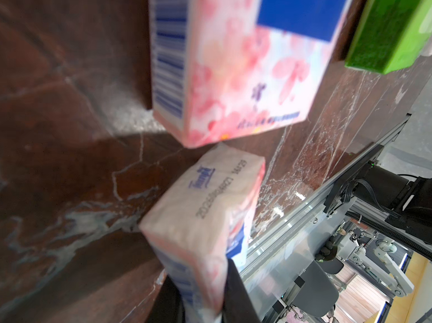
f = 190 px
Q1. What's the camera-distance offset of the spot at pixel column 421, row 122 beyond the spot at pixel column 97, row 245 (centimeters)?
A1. Roughly 45.9 cm.

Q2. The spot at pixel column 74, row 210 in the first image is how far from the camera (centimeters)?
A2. Roughly 5.8 cm.

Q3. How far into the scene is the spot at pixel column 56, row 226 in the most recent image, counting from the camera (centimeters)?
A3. Roughly 5.7 cm.

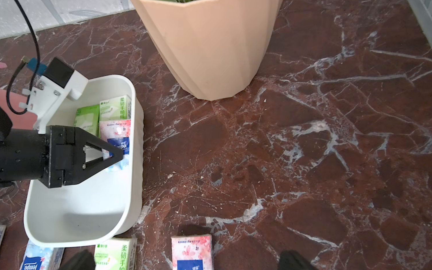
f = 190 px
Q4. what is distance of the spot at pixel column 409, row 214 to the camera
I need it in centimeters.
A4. Roughly 27.3 cm.

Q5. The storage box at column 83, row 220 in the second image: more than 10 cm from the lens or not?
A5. Yes.

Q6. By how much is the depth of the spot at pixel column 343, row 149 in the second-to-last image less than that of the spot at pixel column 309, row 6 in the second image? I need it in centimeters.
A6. 16.5 cm.

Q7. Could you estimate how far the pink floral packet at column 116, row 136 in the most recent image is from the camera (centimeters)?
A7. Roughly 28.4 cm.

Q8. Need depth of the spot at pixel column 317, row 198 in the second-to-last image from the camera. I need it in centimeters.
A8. Roughly 28.5 cm.

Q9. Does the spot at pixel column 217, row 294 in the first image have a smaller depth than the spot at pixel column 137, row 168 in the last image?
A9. Yes.

